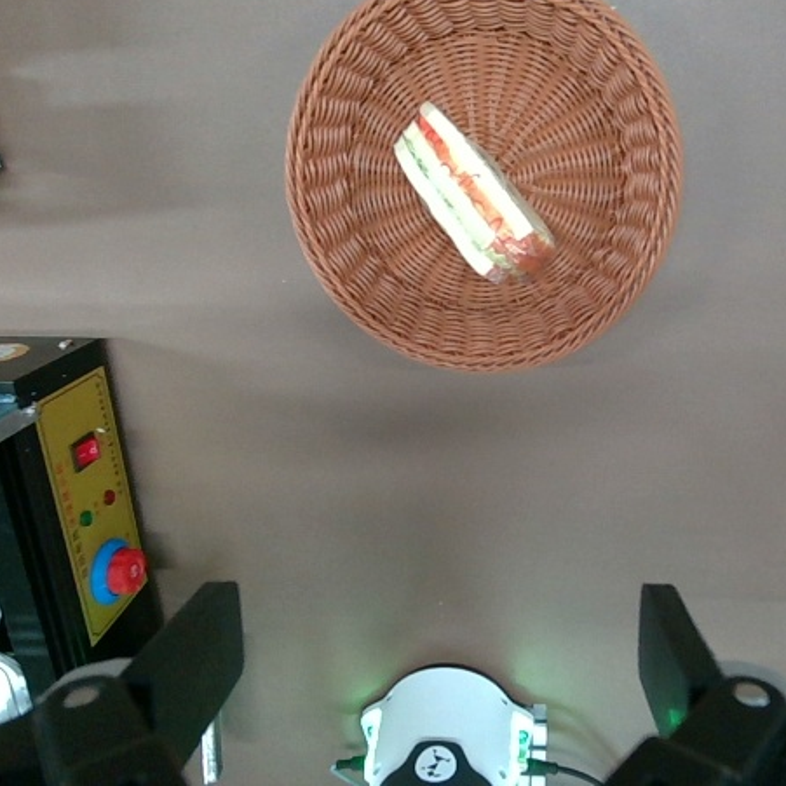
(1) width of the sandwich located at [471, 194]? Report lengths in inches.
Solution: 2.1 inches
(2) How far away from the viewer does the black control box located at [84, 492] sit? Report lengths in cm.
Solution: 57.5 centimetres
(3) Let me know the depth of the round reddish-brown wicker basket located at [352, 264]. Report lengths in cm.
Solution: 54.5 centimetres
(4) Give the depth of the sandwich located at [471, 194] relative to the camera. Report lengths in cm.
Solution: 46.0 centimetres
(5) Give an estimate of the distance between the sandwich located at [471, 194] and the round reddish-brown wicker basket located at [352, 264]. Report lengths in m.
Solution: 0.135 metres
